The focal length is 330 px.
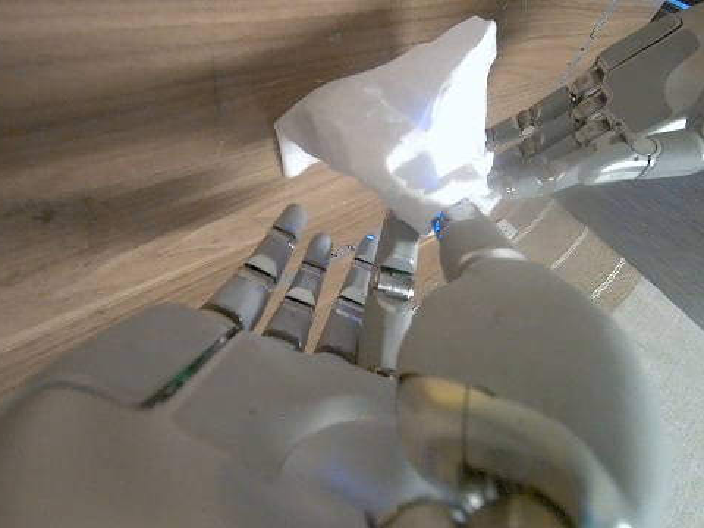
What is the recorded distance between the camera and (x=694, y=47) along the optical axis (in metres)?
0.20

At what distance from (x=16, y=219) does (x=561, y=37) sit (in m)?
0.51

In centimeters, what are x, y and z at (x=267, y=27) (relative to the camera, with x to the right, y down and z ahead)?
(-4.3, -11.1, 17.2)

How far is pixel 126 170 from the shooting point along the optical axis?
17.4cm

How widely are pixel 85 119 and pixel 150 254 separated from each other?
0.288 feet

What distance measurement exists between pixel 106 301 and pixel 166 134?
11.6cm

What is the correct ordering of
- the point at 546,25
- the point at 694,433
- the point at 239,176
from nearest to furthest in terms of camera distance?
the point at 239,176 < the point at 546,25 < the point at 694,433

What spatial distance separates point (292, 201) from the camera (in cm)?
27.2

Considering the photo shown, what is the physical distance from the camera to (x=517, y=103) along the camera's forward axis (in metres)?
0.42

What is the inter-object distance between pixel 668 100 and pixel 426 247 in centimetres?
38.1

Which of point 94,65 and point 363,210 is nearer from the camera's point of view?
point 94,65

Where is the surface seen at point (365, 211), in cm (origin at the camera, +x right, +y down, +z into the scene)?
(1.6, -5.1, 35.7)

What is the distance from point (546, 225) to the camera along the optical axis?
77.1cm

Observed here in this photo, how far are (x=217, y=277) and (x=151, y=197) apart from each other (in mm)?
95

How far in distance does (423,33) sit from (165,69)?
17.6 centimetres

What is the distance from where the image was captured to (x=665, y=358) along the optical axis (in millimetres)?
614

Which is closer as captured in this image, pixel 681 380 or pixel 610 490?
pixel 610 490

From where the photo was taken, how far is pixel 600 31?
44.5 centimetres

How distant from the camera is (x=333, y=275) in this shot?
404 millimetres

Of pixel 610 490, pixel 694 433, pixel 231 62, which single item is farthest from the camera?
pixel 694 433

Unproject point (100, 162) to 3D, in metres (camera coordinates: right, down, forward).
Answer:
(-0.121, -0.045, 0.163)

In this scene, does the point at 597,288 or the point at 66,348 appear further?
the point at 597,288

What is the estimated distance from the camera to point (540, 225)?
2.522 feet
